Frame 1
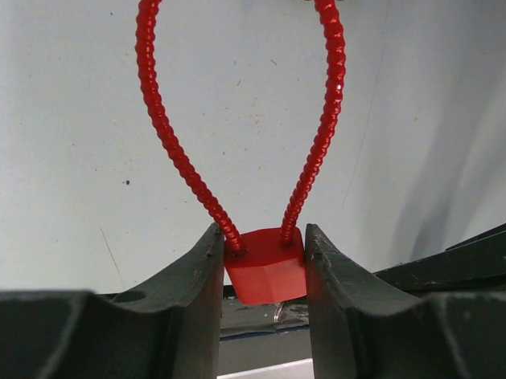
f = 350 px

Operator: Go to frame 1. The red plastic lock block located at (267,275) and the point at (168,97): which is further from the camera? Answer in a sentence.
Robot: Comparing the point at (168,97) and the red plastic lock block located at (267,275), the more distant object is the point at (168,97).
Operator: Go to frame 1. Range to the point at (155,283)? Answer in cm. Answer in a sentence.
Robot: The z-distance from the camera to the point at (155,283) is 8.6 cm.
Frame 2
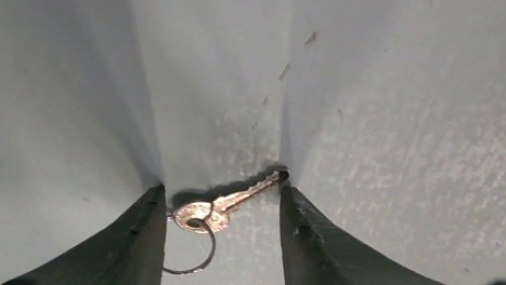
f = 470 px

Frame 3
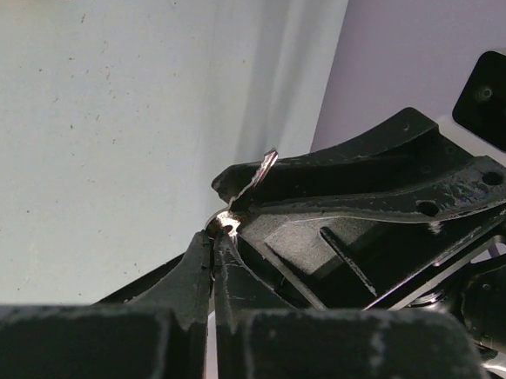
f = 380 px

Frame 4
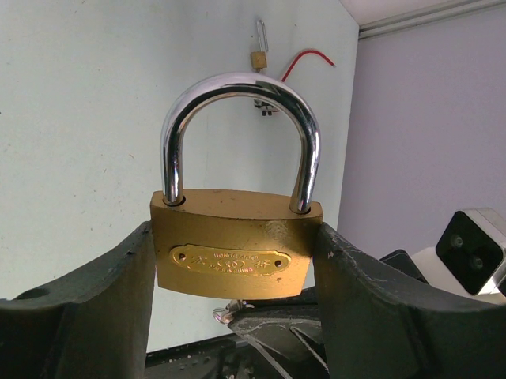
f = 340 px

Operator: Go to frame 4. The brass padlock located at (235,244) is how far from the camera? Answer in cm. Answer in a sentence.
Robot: In camera coordinates, the brass padlock located at (235,244) has a depth of 13.2 cm.
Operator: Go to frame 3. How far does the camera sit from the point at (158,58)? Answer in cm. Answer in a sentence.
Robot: The range from the camera to the point at (158,58) is 28.3 cm.
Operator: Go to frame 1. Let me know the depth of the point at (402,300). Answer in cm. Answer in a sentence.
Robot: The depth of the point at (402,300) is 7.0 cm.
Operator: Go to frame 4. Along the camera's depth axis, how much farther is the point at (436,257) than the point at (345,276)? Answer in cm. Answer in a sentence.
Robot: Behind the point at (345,276), at a greater camera distance, sits the point at (436,257), by 13.1 cm.
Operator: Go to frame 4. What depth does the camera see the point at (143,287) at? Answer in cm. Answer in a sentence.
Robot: In camera coordinates, the point at (143,287) has a depth of 10.8 cm.
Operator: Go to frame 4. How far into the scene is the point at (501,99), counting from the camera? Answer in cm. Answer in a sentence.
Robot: The point at (501,99) lies at roughly 69.2 cm from the camera.
